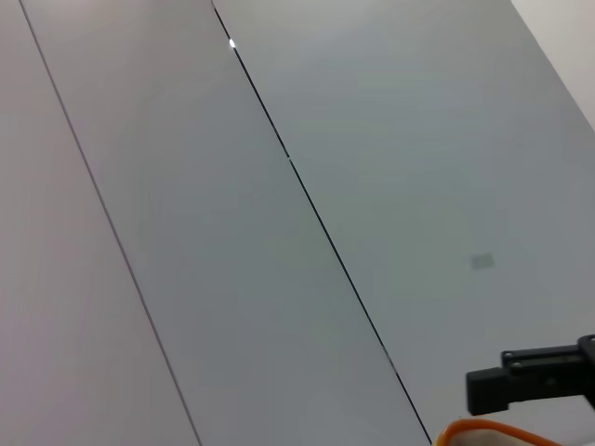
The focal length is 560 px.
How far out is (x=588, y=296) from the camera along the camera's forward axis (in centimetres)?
73.5

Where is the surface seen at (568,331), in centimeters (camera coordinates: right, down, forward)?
(35.4, 13.5, 73.2)

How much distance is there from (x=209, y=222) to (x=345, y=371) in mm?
251

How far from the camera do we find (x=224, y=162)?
71.8 cm

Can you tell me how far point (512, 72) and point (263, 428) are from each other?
1.889 feet

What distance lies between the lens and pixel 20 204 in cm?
57.9

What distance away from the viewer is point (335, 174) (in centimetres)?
78.0

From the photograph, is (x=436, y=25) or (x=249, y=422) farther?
(x=436, y=25)

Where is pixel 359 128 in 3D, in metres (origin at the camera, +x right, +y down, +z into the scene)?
(0.095, -0.136, 0.794)

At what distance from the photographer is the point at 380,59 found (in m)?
0.81

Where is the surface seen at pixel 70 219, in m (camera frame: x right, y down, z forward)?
(-0.231, -0.006, 0.597)

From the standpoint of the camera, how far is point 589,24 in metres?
1.31

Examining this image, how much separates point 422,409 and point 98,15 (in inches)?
25.62

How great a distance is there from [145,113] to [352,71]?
0.30 meters

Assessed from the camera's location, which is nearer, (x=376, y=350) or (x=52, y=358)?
(x=52, y=358)

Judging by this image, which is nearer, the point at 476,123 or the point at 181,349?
the point at 181,349

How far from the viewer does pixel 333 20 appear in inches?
32.30

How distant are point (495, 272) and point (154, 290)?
0.44 metres

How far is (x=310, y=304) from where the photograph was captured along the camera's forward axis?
0.71 metres

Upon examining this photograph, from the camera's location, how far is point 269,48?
80.8cm

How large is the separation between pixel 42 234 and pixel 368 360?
1.356ft
